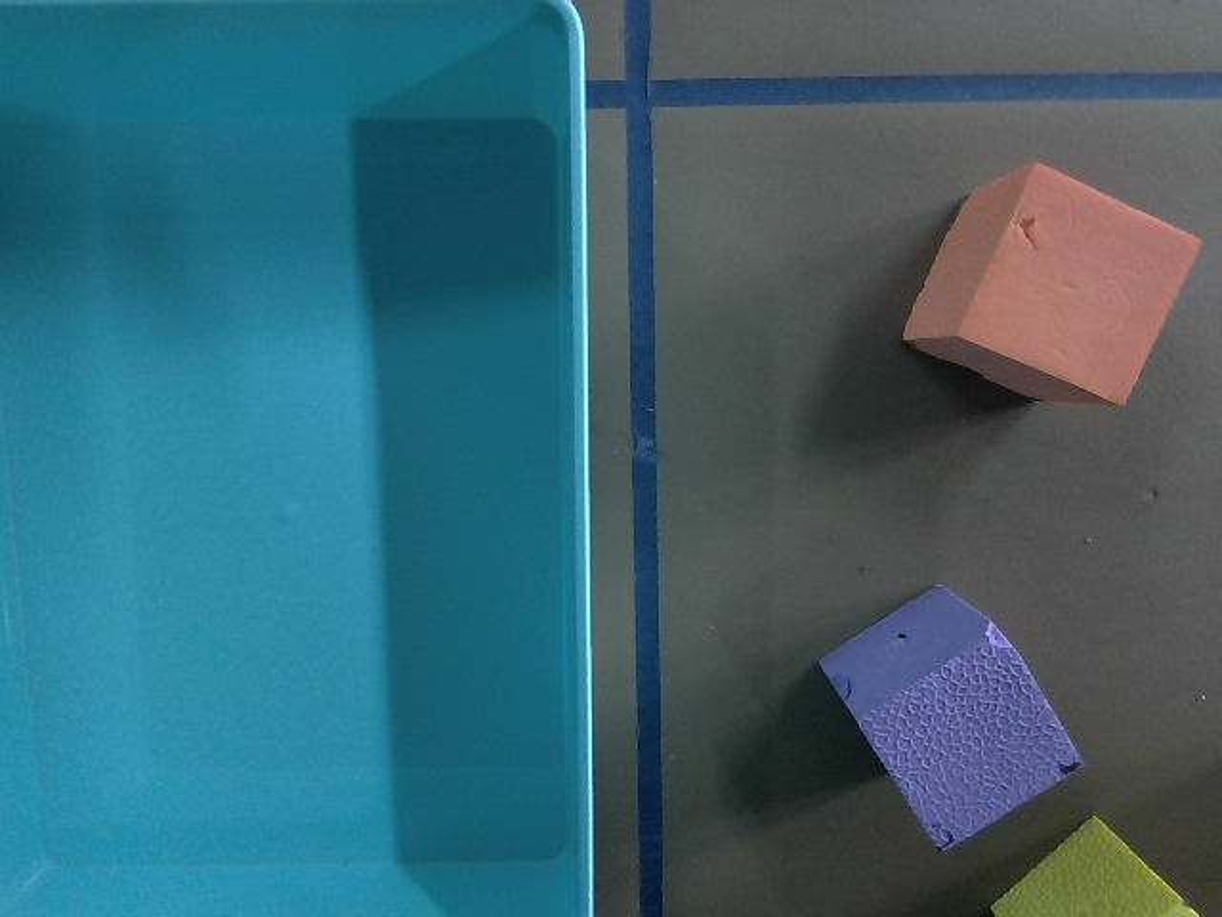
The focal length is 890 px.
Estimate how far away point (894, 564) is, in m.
0.36
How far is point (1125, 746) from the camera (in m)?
0.38
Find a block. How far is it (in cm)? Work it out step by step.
Position in the image: (1054, 281)
Endpoints: (946, 240), (1155, 339)
Span in pixels = √((1155 - 946)² + (339 - 240)²) = 231 px
Actual span ≈ 8.0 cm
Distance = focal length · actual span / span in pixels = 890 · 8.0 / 231 = 30.8 cm
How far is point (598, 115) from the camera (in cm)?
34.0
